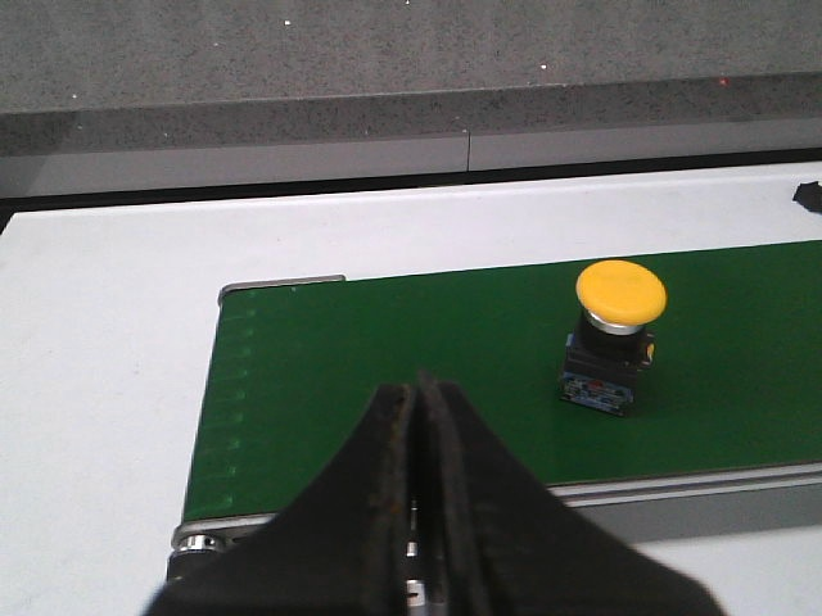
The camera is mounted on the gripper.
Input: How wide does the yellow button measure?
Output: Approximately 0.038 meters.
Input: how far the green conveyor belt at (303,352) from the yellow button at (620,291)
Output: The distance is about 0.175 meters.
